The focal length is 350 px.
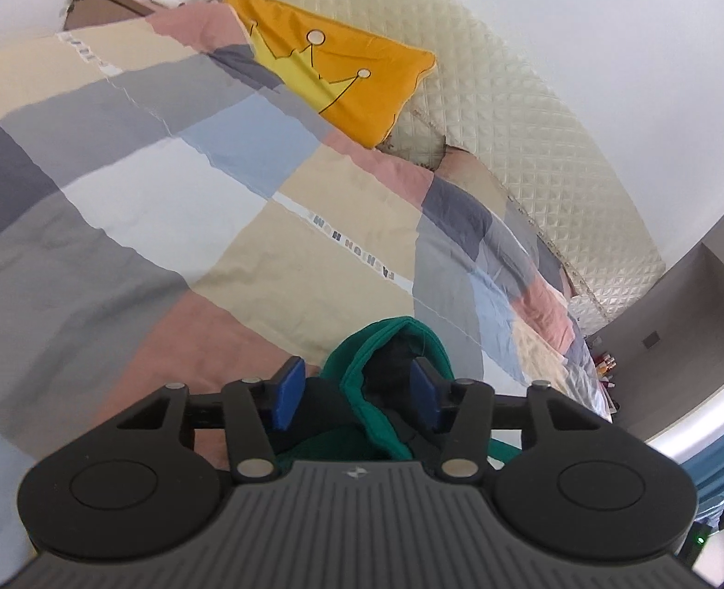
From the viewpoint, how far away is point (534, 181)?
1010mm

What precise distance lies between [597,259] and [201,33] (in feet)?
4.710

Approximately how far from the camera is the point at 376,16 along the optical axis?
800mm

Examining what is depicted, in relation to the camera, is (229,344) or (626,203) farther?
(626,203)

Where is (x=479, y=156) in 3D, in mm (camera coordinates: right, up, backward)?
(365, 425, -992)

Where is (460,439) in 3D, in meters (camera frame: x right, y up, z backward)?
(0.022, -0.033, -0.073)

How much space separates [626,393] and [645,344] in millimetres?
260

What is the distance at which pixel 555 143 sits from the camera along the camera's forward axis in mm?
939

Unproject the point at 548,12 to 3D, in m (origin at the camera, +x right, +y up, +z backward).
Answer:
(0.604, 0.897, -0.730)

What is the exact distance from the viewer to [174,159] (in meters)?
0.357

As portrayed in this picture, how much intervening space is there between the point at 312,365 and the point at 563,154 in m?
1.081

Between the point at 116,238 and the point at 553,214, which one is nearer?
the point at 116,238

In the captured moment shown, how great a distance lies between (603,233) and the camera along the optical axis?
3.471ft

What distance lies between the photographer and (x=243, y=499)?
5.2cm

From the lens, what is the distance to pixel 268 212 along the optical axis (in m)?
0.424

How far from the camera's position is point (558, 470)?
0.183 feet

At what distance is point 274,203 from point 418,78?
0.672 m

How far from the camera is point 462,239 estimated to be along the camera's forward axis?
2.499 ft

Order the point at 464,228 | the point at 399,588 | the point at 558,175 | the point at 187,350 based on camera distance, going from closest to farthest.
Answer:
the point at 399,588
the point at 187,350
the point at 464,228
the point at 558,175

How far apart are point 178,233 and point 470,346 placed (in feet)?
1.503

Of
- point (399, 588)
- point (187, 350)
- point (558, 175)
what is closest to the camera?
point (399, 588)

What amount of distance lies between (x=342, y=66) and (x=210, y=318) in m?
0.782
